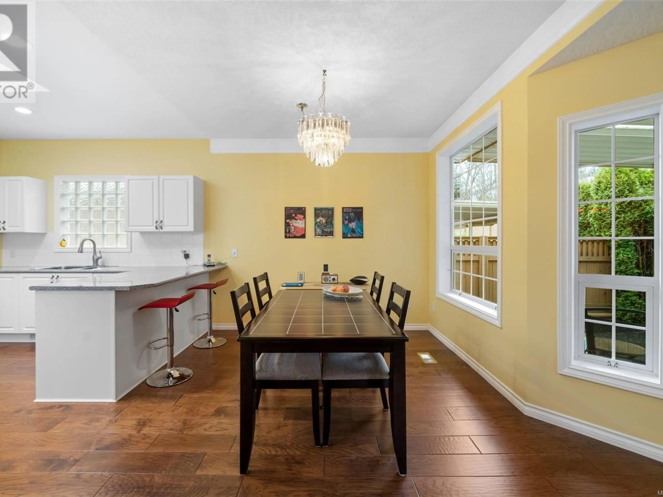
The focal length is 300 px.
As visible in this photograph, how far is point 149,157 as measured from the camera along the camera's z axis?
409cm

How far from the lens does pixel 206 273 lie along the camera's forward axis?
4041 millimetres

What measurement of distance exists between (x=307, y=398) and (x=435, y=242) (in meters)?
2.61

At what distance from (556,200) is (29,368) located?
16.1ft

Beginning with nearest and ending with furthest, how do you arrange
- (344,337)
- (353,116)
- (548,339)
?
(344,337) → (548,339) → (353,116)

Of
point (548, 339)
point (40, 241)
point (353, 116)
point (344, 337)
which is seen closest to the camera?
point (344, 337)

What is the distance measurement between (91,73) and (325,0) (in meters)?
2.19

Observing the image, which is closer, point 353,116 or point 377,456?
point 377,456

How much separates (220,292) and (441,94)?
11.9 feet

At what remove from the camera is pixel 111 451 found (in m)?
1.75

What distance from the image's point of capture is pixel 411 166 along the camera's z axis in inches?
167

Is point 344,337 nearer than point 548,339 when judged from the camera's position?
Yes

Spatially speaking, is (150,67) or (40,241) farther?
(40,241)

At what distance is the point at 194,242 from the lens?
4.14 metres

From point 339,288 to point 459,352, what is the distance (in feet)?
5.50

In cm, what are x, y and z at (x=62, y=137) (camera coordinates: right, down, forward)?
(-377, -155, 400)

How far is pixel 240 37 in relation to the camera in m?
2.04

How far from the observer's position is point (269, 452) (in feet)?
5.79

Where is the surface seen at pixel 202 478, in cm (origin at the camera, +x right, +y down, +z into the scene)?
(-69, 123, 156)

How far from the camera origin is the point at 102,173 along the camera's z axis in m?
4.09

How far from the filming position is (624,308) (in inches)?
77.1

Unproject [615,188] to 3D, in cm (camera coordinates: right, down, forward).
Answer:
(185, -39, 199)

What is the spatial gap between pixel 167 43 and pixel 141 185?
223 cm
